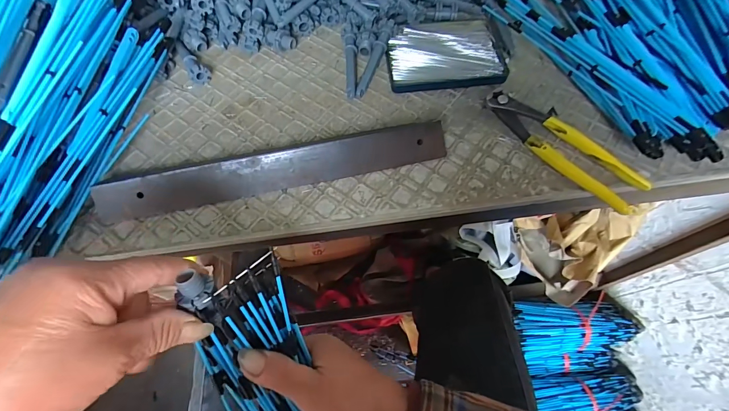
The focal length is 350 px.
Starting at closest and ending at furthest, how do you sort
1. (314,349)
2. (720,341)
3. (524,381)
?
(314,349) → (524,381) → (720,341)

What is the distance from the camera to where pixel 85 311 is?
16.2 cm

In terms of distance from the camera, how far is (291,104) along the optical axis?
0.38m

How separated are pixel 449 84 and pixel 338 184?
17.0 cm

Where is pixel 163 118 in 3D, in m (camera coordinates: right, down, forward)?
(-0.211, -0.091, 0.369)

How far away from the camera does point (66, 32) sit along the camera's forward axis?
28.7cm

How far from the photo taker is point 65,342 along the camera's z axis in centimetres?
15.3

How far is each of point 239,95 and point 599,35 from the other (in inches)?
15.53

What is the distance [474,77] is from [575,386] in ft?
2.73

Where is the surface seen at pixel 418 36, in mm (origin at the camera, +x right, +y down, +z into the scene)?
(63, -198, 412)

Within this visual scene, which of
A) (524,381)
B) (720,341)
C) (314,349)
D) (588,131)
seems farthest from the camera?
(720,341)

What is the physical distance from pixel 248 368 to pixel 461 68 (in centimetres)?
35.8

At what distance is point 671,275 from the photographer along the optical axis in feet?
2.43

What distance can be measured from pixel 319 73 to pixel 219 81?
4.38 inches

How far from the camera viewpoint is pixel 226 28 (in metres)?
0.39

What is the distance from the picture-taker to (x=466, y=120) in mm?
366

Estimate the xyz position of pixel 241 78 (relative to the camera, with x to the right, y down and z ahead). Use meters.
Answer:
(-0.136, -0.141, 0.392)

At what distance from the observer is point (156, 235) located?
1.020 ft

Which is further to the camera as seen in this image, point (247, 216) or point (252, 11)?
point (252, 11)

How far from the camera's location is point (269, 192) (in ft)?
1.08

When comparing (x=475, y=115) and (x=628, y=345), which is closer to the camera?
(x=475, y=115)

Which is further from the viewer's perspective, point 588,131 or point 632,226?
point 632,226

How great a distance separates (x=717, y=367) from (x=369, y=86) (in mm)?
831
